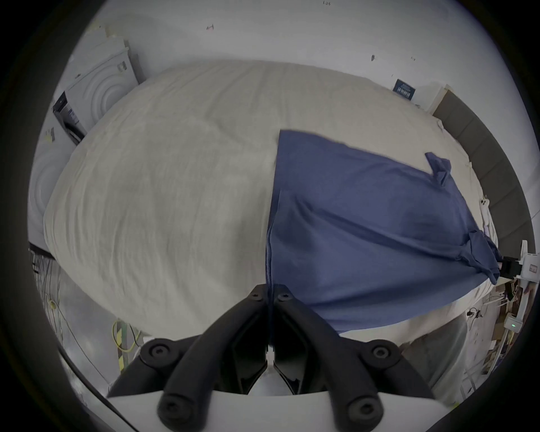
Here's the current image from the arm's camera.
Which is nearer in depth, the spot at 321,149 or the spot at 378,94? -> It's the spot at 321,149.
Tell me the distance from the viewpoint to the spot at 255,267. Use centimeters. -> Looks like 18.3 cm.
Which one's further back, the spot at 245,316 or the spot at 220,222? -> The spot at 220,222 is more distant.
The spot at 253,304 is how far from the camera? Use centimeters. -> 8.0 cm from the camera.
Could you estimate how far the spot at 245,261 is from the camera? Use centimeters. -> 18.5 cm.
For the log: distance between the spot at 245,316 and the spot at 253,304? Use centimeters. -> Somewhere around 1.2 cm.
